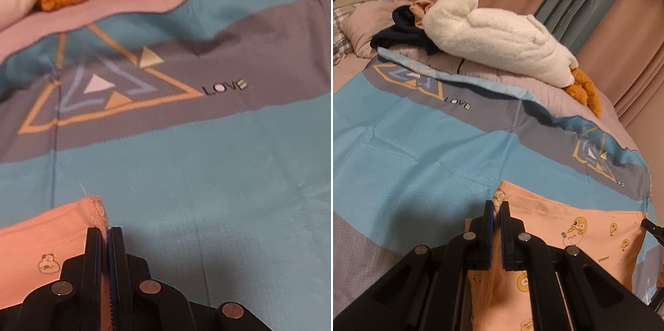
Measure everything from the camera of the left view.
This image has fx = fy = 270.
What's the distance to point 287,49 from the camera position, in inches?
13.7 in
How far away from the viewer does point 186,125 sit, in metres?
0.299 m
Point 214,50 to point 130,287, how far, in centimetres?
37.2 cm
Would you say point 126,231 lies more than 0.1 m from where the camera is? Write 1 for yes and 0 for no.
1
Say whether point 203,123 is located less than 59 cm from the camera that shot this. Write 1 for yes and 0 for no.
1
